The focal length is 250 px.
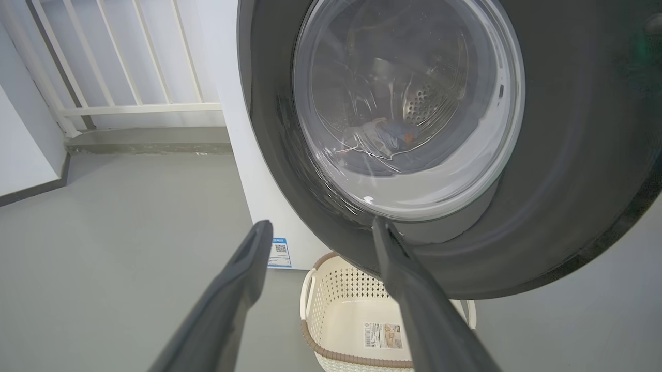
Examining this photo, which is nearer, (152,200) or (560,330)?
(560,330)

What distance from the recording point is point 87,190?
100.9 cm

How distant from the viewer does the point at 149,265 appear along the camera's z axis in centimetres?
68.3

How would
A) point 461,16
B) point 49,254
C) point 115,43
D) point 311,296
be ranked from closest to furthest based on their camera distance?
point 461,16 → point 311,296 → point 49,254 → point 115,43

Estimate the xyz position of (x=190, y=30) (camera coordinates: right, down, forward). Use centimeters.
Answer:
(-50.7, -54.5, 89.7)

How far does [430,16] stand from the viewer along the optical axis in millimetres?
328

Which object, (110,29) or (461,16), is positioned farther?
(110,29)

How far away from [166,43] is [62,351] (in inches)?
38.76

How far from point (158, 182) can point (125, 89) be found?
43.4cm

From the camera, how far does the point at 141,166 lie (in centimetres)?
113.5

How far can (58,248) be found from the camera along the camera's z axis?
0.750 meters

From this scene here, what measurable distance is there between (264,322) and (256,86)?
19.11 inches

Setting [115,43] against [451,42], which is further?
[115,43]

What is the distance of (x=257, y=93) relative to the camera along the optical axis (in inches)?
14.16

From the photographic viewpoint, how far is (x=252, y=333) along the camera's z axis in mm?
521

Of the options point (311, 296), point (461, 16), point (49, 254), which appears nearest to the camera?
point (461, 16)

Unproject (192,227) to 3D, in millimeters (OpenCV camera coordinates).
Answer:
(-438, 155, 800)

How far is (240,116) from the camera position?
1.386ft

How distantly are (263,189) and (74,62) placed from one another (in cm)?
118.3

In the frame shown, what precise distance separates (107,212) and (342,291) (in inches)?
35.19

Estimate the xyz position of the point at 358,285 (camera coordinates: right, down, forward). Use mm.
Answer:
(66, 240, 562)

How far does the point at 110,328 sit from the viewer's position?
53.6 cm

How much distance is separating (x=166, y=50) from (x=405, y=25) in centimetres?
98.5
